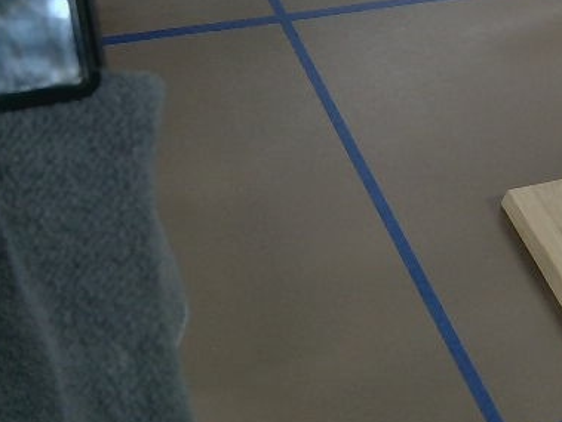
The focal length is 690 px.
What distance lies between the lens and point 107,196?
0.142 m

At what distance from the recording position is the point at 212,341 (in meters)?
0.420

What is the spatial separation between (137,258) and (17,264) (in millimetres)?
26

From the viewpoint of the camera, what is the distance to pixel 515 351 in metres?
0.437

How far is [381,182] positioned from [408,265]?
7.2cm

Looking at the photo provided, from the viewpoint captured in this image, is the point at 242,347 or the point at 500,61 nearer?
the point at 242,347

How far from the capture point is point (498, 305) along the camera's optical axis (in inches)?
17.94

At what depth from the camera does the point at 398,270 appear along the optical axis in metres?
0.464

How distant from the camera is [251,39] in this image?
1.926ft

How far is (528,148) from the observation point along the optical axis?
0.545m

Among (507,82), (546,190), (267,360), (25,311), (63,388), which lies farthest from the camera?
(507,82)

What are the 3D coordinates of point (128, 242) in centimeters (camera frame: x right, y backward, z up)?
(-3.2, -14.5, -0.6)

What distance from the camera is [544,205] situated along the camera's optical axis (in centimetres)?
49.2

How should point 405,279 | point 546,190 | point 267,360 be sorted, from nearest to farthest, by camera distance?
point 267,360 → point 405,279 → point 546,190

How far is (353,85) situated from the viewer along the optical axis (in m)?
0.567

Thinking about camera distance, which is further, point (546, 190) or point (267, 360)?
point (546, 190)

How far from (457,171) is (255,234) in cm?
16.8

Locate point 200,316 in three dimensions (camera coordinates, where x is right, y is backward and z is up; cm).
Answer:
(-5.0, -43.0, -6.5)

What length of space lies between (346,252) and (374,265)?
0.021 metres

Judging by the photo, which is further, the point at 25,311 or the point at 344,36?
the point at 344,36

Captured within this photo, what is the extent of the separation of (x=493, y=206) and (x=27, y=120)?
1.383ft

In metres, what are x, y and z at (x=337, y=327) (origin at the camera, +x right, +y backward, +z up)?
(0.036, -0.434, -0.074)

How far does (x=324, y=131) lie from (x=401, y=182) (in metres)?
0.073
